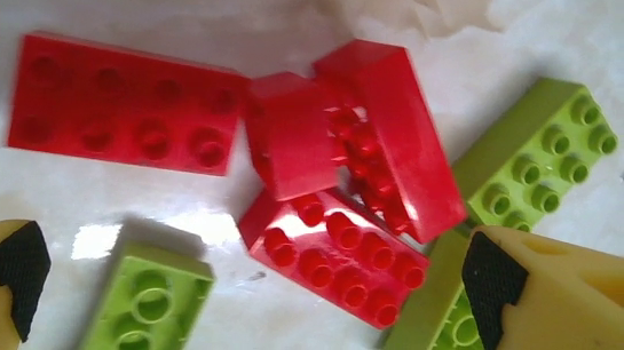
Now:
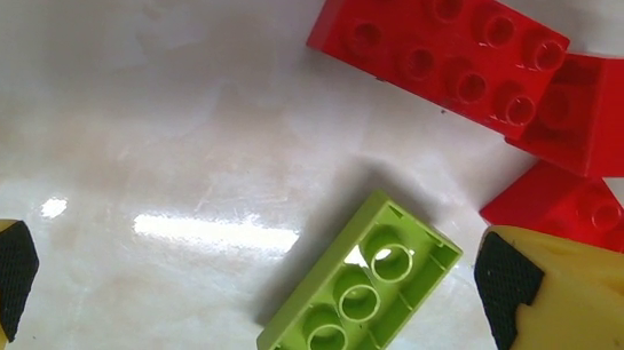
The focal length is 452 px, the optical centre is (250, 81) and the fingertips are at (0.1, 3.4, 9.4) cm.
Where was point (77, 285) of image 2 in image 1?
out of view
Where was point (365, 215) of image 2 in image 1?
[114, 269]
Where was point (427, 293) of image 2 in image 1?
[193, 323]
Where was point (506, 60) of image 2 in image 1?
[183, 113]
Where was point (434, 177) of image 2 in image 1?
[189, 212]
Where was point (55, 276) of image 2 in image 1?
out of view
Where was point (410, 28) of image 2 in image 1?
[80, 108]
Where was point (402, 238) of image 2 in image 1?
[165, 277]
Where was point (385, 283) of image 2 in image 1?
[152, 323]
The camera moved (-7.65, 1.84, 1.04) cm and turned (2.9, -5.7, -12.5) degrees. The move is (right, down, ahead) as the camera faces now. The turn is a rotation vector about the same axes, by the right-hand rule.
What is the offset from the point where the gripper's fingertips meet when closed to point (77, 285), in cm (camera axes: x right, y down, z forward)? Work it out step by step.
Same point in image 1: out of view, so can't triangulate
Depth by eye ~ 14.0 cm
Right of the camera = (x - centre x) * depth / focal length = (77 - 250) * 14.0 / 452 = -5.4 cm
Down from the camera = (y - centre y) * depth / focal length = (285 - 81) * 14.0 / 452 = 6.3 cm
From the fingertips = (right, down, depth) - fingertips = (-5.4, 6.3, 14.0) - (0.1, 3.4, 9.4) = (-5.5, 2.9, 4.6) cm
Between the fingers? no
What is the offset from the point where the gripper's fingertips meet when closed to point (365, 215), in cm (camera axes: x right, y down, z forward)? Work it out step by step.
Same point in image 1: (114, 269)
Lens distortion: small
Corrected for the turn = (114, 269) rotated by (-2.9, 5.7, 12.5) degrees = (120, 261)
Shift in x = 120 - 365 = -245 px
Pixels from centre = 120 - 250 = -130 px
Depth = (focal length * move right - pixels from centre * move ahead) / shift = (452 * (-7.65) - (-130) * 1.04) / (-245) = (-3457.8 - (-135.2)) / (-245) = -3322.6 / (-245) = 13.6 cm
Right of the camera = (x - centre x) * depth / focal length = (365 - 250) * 13.6 / 452 = 3.5 cm
Down from the camera = (y - centre y) * depth / focal length = (215 - 81) * 13.6 / 452 = 4.0 cm
From the fingertips = (right, down, depth) - fingertips = (3.5, 4.0, 13.6) - (0.1, 3.4, 9.4) = (3.4, 0.6, 4.2) cm
Between the fingers? no
